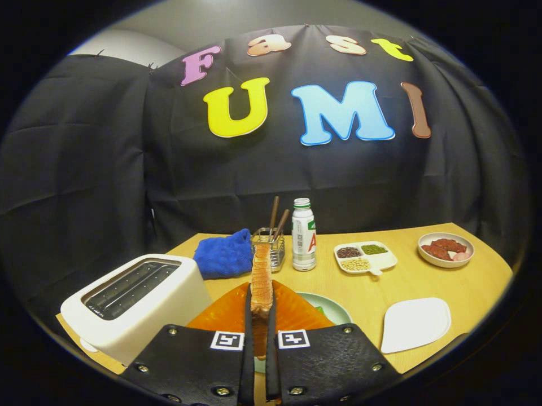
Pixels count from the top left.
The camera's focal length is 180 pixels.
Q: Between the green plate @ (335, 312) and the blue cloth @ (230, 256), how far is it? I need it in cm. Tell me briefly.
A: Close to 30.1 centimeters.
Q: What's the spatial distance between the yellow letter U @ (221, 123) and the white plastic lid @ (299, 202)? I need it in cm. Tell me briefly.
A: 56.8 centimeters
